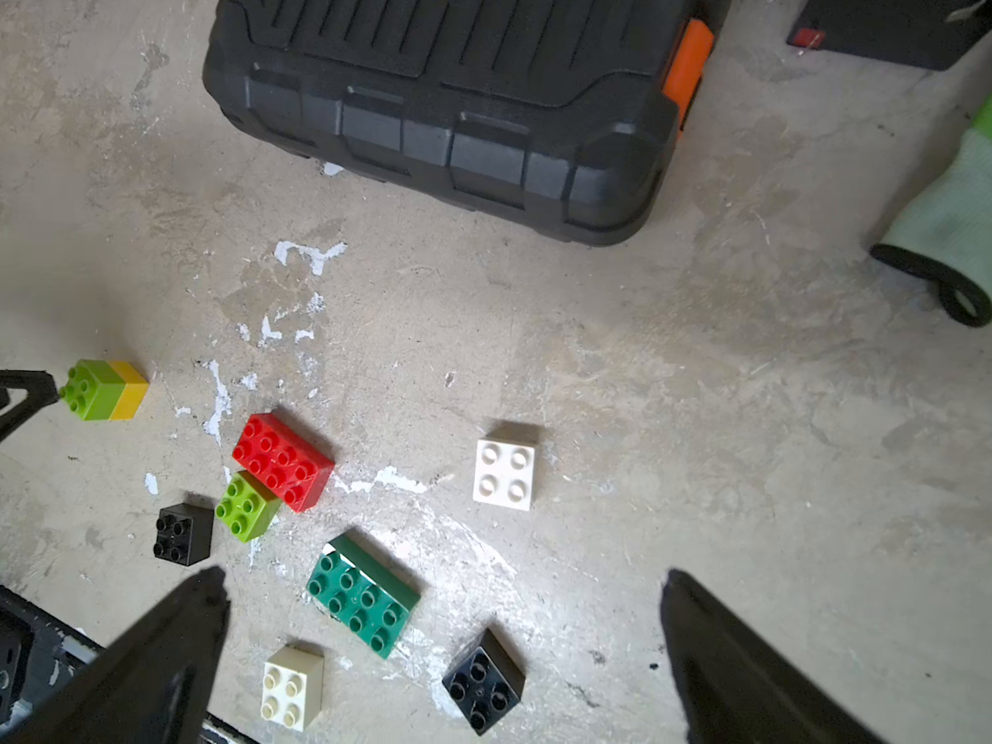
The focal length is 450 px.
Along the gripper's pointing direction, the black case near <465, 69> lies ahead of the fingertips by 18.3 centimeters.
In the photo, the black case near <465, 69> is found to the right of the gripper.
